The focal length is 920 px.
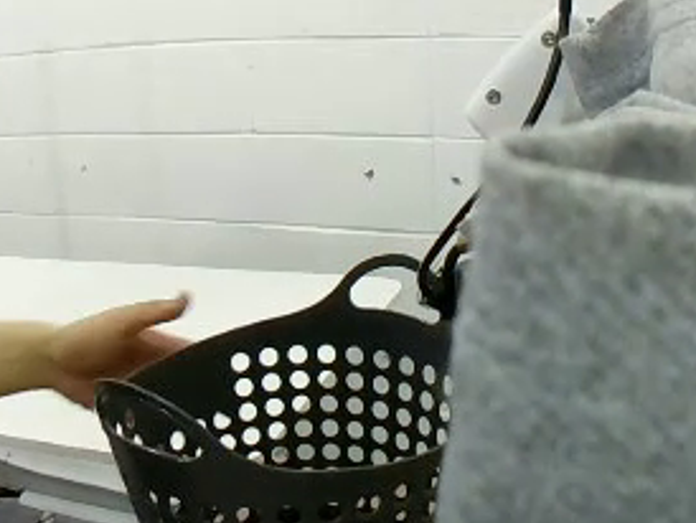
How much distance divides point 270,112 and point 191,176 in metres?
0.227

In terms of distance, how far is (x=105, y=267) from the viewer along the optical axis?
149.9 centimetres

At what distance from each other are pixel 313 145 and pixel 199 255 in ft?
1.170

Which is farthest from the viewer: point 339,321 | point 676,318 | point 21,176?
point 21,176

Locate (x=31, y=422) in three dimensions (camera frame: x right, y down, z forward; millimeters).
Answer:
(-358, 174, 981)

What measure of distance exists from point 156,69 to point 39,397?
3.378 ft

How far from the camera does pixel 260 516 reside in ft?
1.614

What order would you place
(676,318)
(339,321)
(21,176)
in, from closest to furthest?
(676,318) < (339,321) < (21,176)

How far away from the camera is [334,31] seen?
1757 millimetres

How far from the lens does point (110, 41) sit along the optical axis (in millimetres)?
1922

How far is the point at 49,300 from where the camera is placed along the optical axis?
1.357 m

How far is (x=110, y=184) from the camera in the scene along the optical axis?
6.544 ft

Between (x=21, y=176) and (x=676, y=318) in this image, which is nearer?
(x=676, y=318)

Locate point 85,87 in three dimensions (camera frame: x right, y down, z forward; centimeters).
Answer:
(-58.6, -38.8, 196.5)

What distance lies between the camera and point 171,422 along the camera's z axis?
1.748 feet

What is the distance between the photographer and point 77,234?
2058 mm

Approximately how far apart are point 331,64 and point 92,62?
0.559m

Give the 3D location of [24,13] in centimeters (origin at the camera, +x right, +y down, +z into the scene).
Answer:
(-74.8, -57.0, 197.5)

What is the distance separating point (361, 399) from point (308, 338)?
0.062m

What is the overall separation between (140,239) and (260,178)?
0.330m

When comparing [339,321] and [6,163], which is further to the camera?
[6,163]

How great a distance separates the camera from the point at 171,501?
0.506 meters

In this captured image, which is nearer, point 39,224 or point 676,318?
point 676,318
